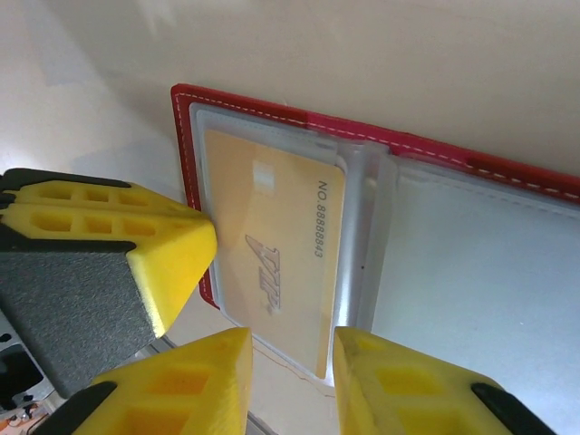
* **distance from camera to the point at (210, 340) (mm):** 82
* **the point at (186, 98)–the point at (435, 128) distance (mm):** 88
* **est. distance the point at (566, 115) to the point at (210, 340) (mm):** 84
